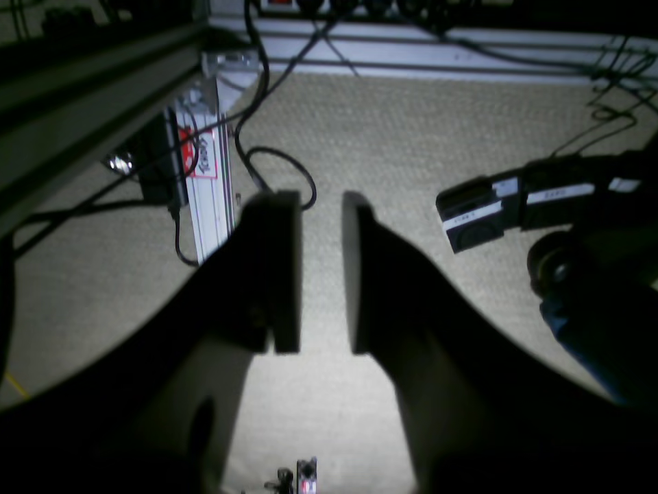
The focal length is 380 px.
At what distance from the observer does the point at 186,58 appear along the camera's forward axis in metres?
0.38

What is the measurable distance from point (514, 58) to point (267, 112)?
1.167ft

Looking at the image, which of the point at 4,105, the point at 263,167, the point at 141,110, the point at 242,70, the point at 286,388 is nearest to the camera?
the point at 4,105

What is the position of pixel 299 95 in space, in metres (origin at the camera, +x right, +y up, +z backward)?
(-0.046, 0.236, -0.584)

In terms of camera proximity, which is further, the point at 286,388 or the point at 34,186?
the point at 286,388

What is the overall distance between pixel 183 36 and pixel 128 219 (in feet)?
1.55

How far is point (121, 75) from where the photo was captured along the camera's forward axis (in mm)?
279

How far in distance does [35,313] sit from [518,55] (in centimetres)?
109.4

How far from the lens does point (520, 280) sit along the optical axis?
32.02 inches

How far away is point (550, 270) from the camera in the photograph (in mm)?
705

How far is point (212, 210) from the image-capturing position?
2.061 ft

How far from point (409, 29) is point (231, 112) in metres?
0.28

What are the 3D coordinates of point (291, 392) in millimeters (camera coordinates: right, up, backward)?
(-105, -403, -1042)

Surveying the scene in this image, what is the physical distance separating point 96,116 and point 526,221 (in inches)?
25.93

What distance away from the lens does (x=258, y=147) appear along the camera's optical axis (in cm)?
63.1

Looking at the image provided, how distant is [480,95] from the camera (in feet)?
1.92

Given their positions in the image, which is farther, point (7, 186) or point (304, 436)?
point (304, 436)

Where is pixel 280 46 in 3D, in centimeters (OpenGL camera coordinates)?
(-6.1, 25.1, -46.8)

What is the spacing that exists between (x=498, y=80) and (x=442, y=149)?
0.14 meters

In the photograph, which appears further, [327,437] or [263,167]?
[327,437]

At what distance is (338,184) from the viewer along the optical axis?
2.210 ft

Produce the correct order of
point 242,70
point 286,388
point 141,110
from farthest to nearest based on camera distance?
1. point 286,388
2. point 242,70
3. point 141,110

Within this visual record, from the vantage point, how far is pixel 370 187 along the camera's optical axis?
2.224ft
